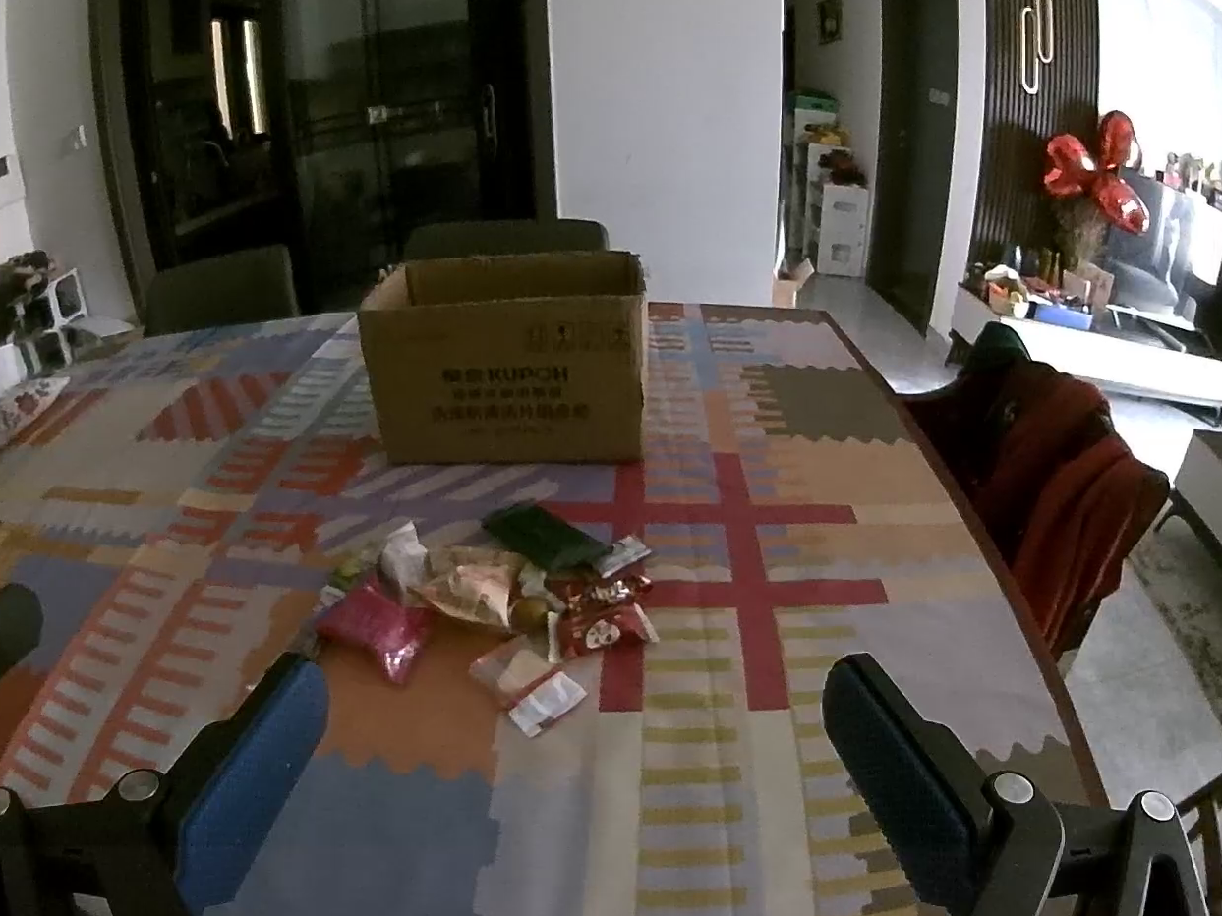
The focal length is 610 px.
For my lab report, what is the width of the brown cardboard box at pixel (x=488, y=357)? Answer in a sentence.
That'd be about 22.8 centimeters.
